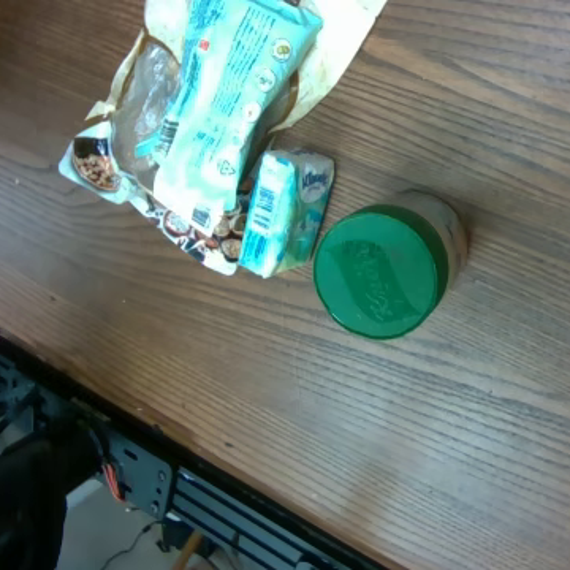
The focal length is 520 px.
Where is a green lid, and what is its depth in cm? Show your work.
Pixel: (380, 269)
Edge pixels: (328, 311), (434, 231)
Size in pixels = √((434 − 328)² + (311 − 231)²) = 133 px
Real size ≈ 6.7 cm
Distance = focal length × real size ÷ size in pixels = 520 × 6.7 ÷ 133 = 26.2 cm
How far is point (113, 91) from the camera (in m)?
0.35
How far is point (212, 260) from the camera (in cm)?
37.0
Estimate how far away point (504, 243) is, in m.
0.31
